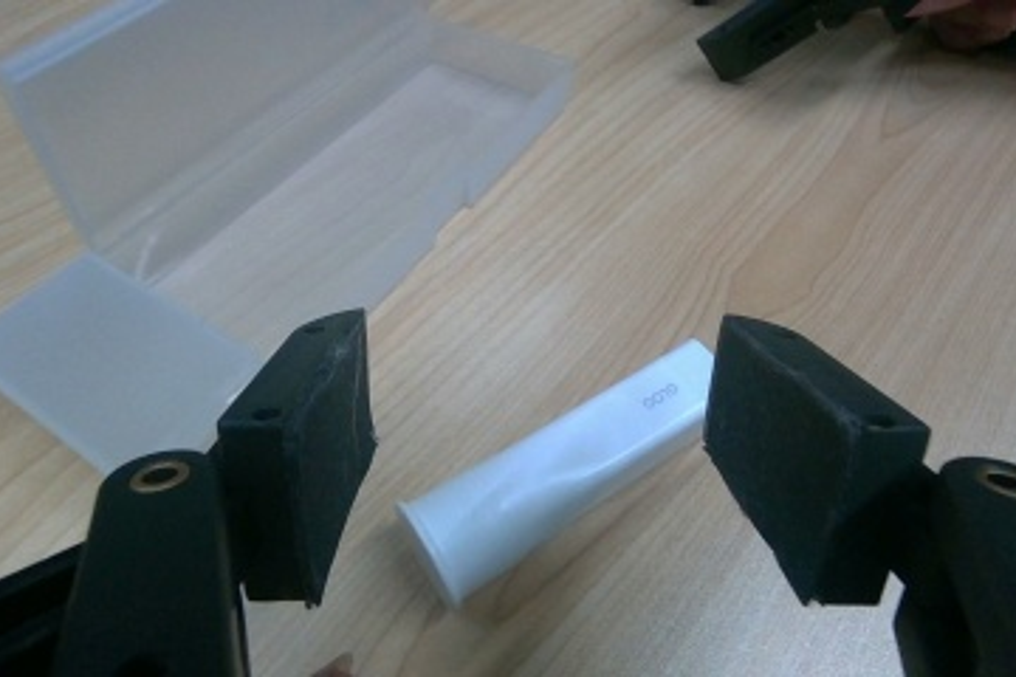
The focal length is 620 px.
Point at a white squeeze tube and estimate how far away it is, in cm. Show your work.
Pixel: (500, 509)
Edges: (548, 427), (593, 505)
Span in the image = sqrt((593 - 548)^2 + (505 - 427)^2) = 90 px
Physical span ≈ 2.1 cm
Distance = focal length * physical span / span in the image = 620 * 2.1 / 90 = 14.5 cm
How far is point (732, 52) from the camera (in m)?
0.25
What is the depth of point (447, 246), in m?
0.21
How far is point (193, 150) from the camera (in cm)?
19.0
